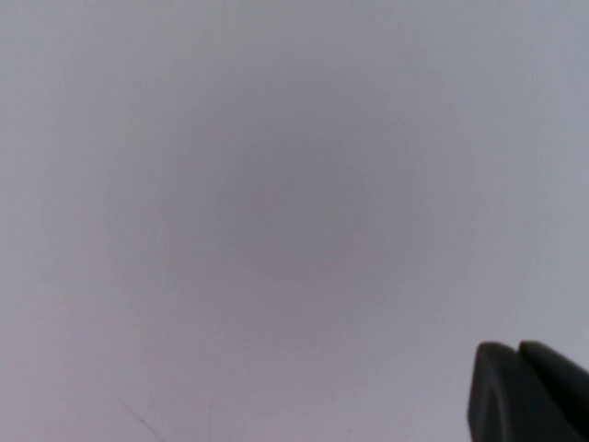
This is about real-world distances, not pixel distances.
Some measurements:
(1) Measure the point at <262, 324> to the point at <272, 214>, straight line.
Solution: Just about 3.2in.
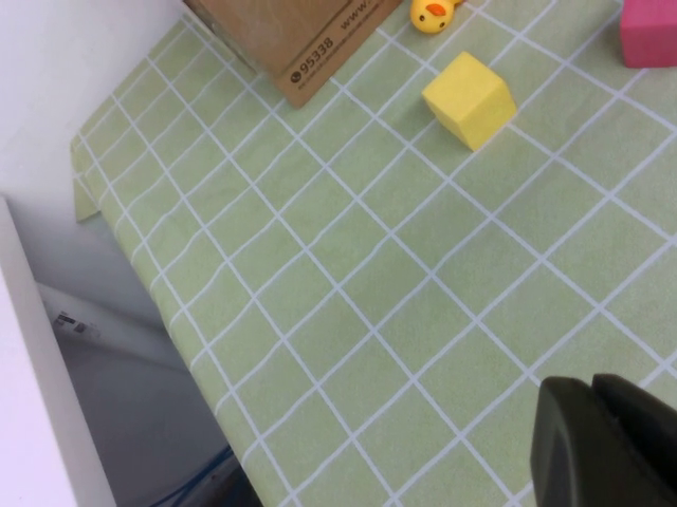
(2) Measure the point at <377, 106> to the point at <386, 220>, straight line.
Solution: Just about 3.7in.
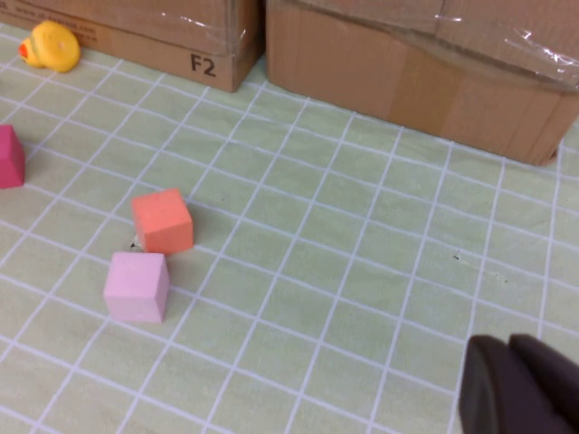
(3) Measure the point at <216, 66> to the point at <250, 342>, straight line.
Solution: Just about 10.9in.
